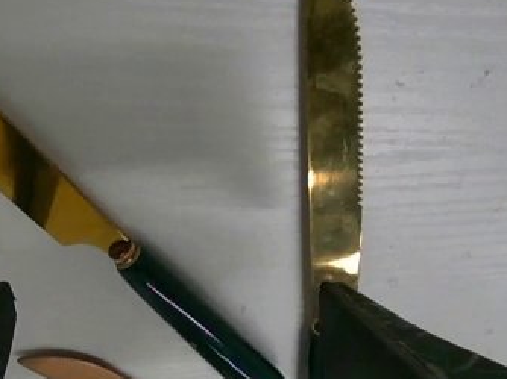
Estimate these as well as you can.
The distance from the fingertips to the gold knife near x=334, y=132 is 6.0 cm.
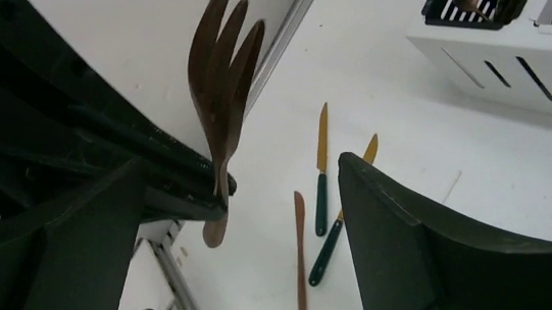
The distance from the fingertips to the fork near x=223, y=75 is 5.8 cm.
